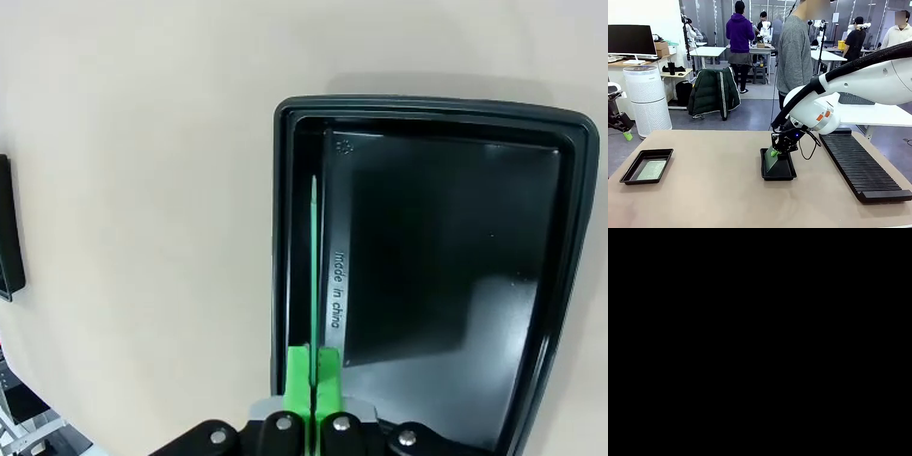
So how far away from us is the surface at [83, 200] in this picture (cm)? Roughly 34.5 centimetres
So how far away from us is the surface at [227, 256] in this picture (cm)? Roughly 26.7 centimetres
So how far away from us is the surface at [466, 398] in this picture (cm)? Roughly 19.9 centimetres
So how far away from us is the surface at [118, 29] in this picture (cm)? Roughly 29.1 centimetres
